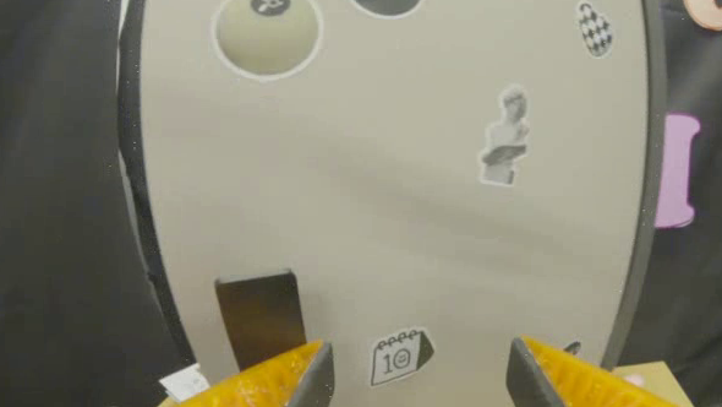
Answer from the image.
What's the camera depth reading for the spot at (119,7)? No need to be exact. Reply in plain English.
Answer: The spot at (119,7) is at a depth of 769mm.
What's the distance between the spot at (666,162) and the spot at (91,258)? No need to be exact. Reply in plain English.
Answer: The actual distance between the spot at (666,162) and the spot at (91,258) is close to 1378mm.
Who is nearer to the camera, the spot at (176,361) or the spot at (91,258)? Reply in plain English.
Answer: The nearer to the camera, of the spot at (176,361) and the spot at (91,258), is the spot at (91,258).
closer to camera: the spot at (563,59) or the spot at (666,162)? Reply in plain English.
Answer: Of the two, the spot at (563,59) and the spot at (666,162), the one nearest the camera is the spot at (563,59).
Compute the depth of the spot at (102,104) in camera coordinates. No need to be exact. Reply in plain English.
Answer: The estimated depth of the spot at (102,104) from the camera is 796mm.
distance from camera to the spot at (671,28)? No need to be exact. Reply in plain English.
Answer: In this image, the depth of the spot at (671,28) is roughly 583mm.
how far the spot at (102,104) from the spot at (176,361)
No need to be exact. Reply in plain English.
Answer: The distance separating the spot at (102,104) and the spot at (176,361) is roughly 824mm.
